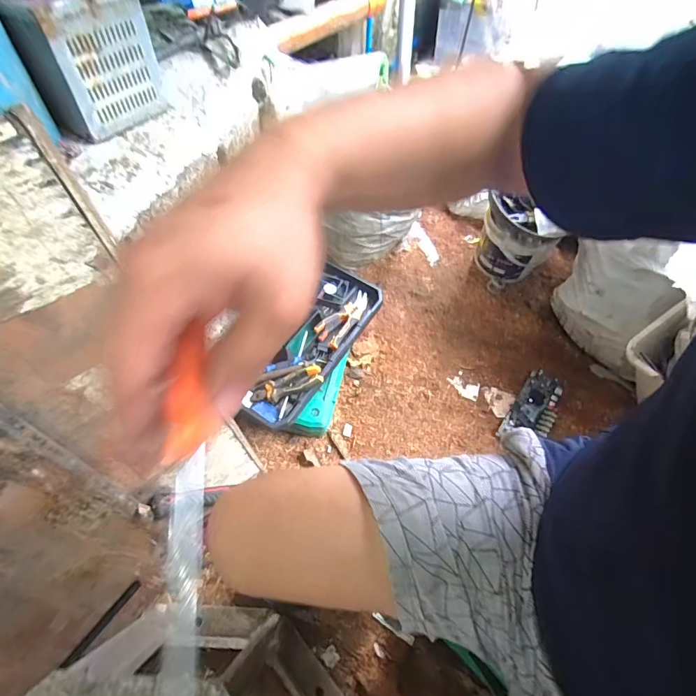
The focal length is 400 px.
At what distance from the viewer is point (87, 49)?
1.744 ft

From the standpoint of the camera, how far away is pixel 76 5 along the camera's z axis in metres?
0.50

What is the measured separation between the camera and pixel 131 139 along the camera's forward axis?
2.015 feet

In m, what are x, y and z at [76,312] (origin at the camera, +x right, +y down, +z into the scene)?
(-0.336, -0.044, 0.500)

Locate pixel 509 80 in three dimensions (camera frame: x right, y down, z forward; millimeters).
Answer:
(102, -169, 255)

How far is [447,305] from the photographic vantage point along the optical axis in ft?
3.65

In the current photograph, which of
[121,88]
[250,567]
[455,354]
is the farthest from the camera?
[455,354]

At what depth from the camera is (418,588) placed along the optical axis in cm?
35.8

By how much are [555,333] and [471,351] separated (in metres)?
0.24

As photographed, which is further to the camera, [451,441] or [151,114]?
[451,441]

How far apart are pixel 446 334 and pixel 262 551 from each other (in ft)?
2.79

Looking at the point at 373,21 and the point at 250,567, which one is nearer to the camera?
the point at 250,567

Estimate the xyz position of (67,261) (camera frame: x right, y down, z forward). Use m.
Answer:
(-0.329, -0.101, 0.475)

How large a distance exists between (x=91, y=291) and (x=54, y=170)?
13.9 cm

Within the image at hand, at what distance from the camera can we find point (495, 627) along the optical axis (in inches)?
14.40

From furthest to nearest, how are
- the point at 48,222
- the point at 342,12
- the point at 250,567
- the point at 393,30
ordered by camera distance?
the point at 393,30 > the point at 342,12 > the point at 48,222 > the point at 250,567

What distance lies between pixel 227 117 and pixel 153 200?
0.25 meters

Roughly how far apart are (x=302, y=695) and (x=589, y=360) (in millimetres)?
955

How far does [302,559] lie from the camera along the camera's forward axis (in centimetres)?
34.2

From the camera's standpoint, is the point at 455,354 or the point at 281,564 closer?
the point at 281,564

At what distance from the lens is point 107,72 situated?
565mm

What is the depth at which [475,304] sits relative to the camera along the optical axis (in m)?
1.12

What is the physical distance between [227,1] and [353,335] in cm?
74.0
